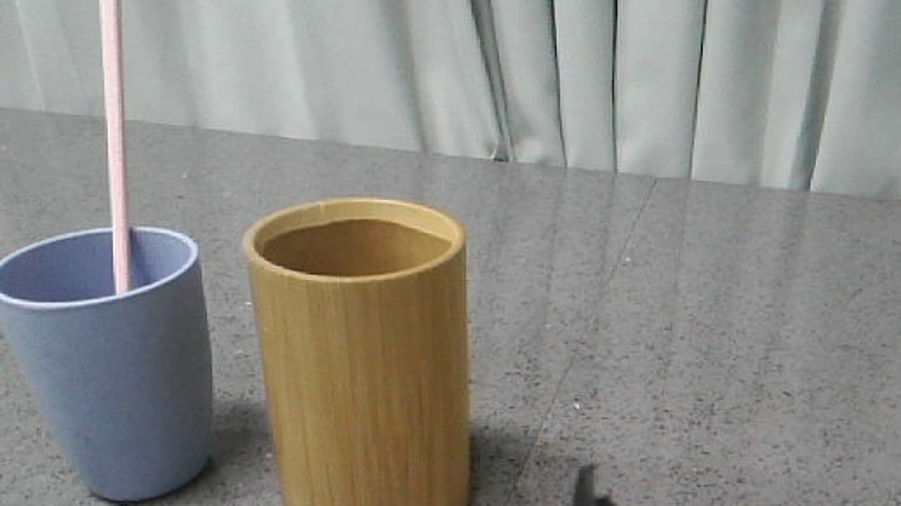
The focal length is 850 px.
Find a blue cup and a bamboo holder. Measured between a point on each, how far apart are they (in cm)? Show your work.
Blue cup: pixel (117, 366), depth ≈ 34.1 cm
Bamboo holder: pixel (357, 279), depth ≈ 29.2 cm
Difference in the image plane ≈ 11.0 cm
Depth difference = 34.1 - 29.2 = 4.9 cm
Straight-line distance = √(difference in the image plane² + depth difference²) = √(11.0² + 4.9²) = 12.0 cm
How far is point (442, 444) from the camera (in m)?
0.344
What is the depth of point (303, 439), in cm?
32.7
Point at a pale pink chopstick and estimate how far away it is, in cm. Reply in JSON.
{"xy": [110, 0], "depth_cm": 37.0}
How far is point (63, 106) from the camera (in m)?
0.938
